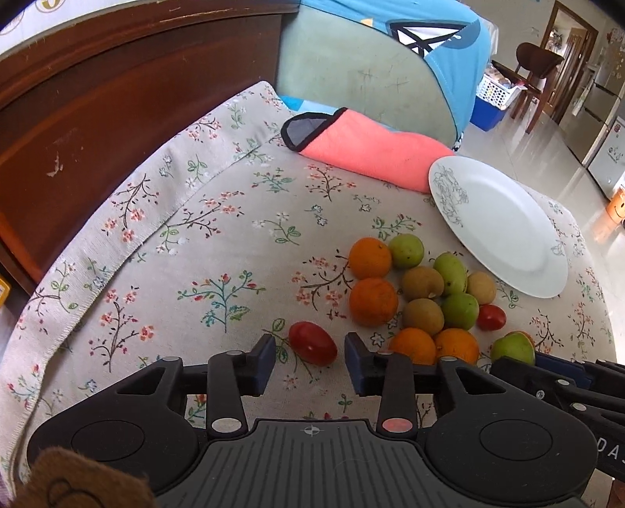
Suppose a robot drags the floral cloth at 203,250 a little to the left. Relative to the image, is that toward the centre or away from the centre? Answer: away from the centre
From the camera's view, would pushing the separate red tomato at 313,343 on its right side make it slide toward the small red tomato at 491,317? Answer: no
